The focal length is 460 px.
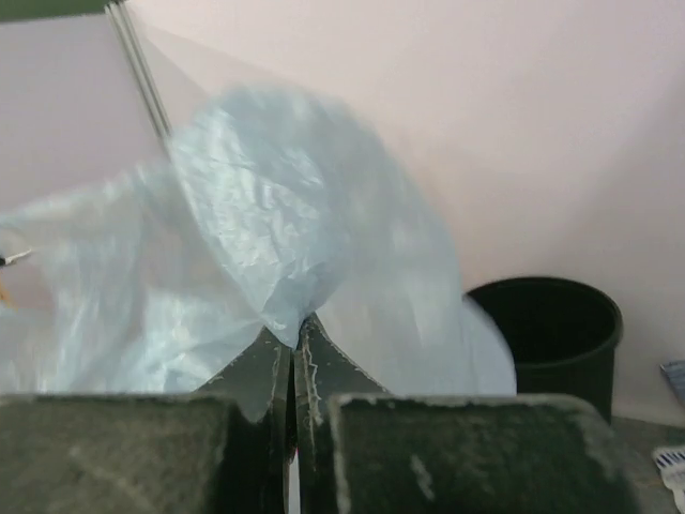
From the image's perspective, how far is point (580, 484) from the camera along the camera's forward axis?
0.103ft

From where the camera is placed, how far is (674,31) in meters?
0.583

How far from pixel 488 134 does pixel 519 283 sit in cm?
24.5

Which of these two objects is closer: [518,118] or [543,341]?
[518,118]

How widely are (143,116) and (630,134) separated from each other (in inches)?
37.84

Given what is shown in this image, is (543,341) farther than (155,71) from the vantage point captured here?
No

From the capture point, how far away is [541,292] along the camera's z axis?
0.775 meters

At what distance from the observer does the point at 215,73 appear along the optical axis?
3.111 ft

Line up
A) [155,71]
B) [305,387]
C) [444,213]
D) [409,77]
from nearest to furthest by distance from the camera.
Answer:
[305,387] → [409,77] → [444,213] → [155,71]

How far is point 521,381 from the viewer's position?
0.609 m

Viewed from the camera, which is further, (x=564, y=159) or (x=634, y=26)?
(x=564, y=159)

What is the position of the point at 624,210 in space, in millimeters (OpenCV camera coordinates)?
(404, -67, 705)

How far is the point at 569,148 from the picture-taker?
2.292 ft

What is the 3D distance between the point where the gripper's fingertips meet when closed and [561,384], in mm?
556

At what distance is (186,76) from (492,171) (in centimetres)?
67.7

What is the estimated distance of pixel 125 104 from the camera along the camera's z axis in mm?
1015

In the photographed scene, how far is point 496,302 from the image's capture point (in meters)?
0.793

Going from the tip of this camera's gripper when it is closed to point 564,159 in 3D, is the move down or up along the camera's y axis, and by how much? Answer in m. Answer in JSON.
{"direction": "up", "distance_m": 0.161}

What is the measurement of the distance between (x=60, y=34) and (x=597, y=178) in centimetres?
100.5

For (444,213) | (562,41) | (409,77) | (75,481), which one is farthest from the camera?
(444,213)

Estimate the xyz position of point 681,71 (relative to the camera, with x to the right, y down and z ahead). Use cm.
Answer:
(40.7, -22.4, 59.8)

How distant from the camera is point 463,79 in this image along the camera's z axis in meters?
0.722

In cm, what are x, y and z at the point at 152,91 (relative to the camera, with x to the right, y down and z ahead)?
(-45.2, -39.3, 105.7)

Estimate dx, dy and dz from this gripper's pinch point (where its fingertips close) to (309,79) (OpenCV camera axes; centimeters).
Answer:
(-4.6, -34.3, 70.0)

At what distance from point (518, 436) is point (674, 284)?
0.832 meters

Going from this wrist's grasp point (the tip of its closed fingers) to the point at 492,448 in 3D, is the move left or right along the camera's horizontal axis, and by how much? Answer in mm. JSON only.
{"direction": "right", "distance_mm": 26}

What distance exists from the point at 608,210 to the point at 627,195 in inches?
1.26
